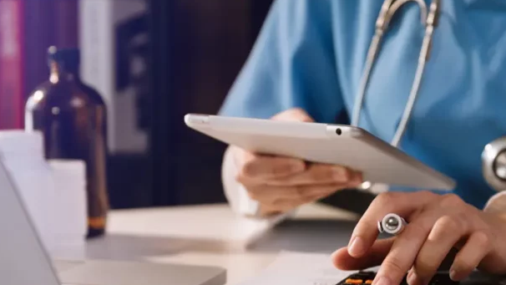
Report the longest visible dimension of the glass bottle at (73, 128). Roughly is fine. Spell it out. seventeen centimetres
Which is the closer of the two, the glass bottle at (73, 128) or the white tablet at (323, 147)? the white tablet
Could you tell me whether the glass bottle at (73, 128) would fit into a gap 14 centimetres wide? Return a boolean. true
